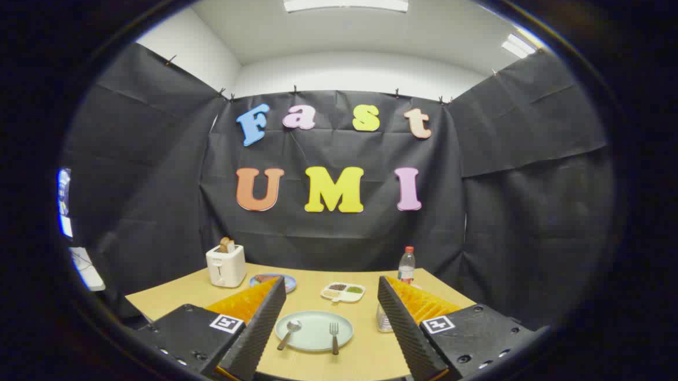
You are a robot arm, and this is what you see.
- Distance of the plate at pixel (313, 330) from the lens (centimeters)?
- 36 centimeters.
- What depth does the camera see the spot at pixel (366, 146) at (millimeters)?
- 1184 millimeters.
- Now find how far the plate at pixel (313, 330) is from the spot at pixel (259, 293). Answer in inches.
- 17 inches.
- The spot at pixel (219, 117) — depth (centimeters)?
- 110 centimeters.
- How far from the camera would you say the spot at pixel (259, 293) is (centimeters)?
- 10 centimeters.
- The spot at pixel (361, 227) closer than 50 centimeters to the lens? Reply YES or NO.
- NO.
